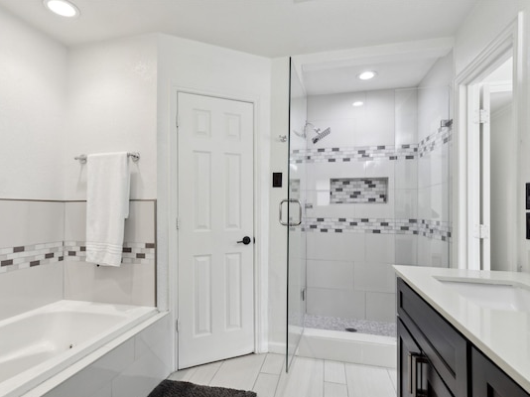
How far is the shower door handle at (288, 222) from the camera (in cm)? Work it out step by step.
Endpoints: (288, 198), (288, 227)
True size ≈ 19.7 cm
Size in the image = 227 - 198 = 29 px
Focal length ≈ 290 px
Depth = focal length · true size / size in the image = 290 · 19.7 / 29 = 197.0 cm
